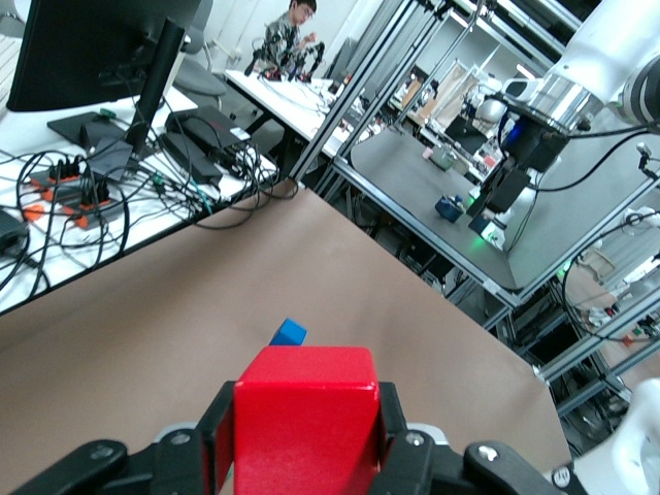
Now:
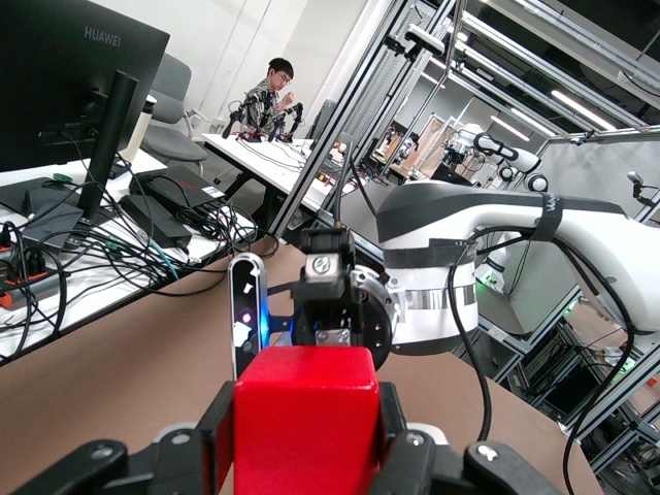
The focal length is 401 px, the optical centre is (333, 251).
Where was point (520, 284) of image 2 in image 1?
[520, 242]
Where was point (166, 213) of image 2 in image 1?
[200, 153]
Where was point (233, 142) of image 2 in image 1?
[255, 81]
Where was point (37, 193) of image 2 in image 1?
[92, 128]
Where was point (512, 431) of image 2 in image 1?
[490, 368]
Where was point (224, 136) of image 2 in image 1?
[246, 74]
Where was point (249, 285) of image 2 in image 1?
moved
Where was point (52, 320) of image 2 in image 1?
[118, 241]
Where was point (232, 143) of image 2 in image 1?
[254, 82]
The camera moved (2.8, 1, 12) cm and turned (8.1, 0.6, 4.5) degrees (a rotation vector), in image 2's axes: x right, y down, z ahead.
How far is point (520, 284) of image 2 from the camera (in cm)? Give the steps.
Same point in image 1: (520, 242)
Lens distortion: small
With the camera's turn undone = (520, 242) rotated by (-8.1, -0.6, -4.5) degrees = (517, 284)
Shift in x = 517 - 520 = -3 px, too small to triangulate
Depth ≈ 259.7 cm
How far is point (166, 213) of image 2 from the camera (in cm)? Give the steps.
Same point in image 1: (200, 153)
Lens distortion: small
With the camera's turn undone = (200, 153) rotated by (-8.1, -0.6, -4.5) degrees = (193, 222)
Shift in x = 193 - 166 = 27 px
Pixels from centre = 193 - 333 = -140 px
Depth = (focal length · move right - pixels from centre · move ahead) / shift = (401 · 2.8 - (-140) · 12) / 27 = (1122.8 - (-1680)) / 27 = 2802.8 / 27 = 103.8 cm
